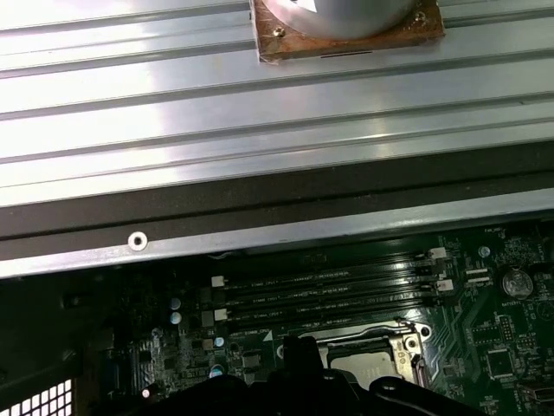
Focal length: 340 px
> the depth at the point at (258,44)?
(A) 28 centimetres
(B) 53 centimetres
A
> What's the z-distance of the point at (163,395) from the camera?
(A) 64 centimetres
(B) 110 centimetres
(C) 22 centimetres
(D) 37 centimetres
C
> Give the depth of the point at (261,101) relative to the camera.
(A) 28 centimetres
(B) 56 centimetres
A
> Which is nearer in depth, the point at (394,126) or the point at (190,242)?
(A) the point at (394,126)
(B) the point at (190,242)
B
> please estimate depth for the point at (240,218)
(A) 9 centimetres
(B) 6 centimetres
A
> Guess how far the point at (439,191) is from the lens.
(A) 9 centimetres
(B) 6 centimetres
A
